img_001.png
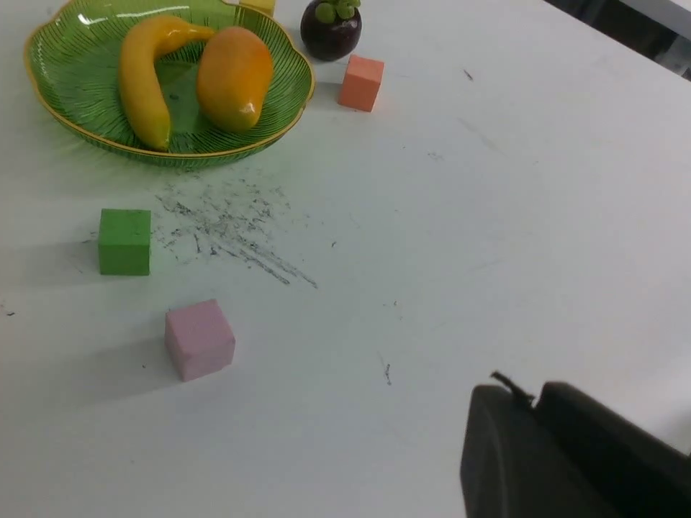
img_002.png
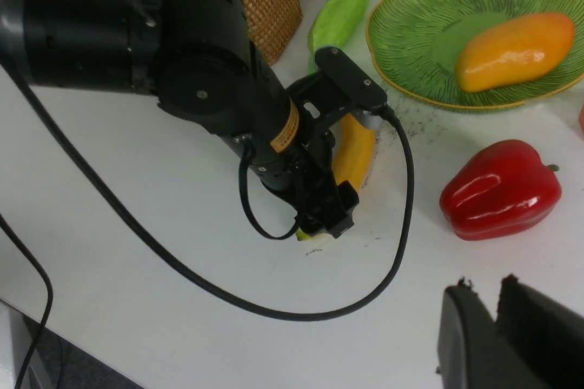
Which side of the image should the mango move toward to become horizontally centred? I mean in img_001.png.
right
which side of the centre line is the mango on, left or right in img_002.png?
right
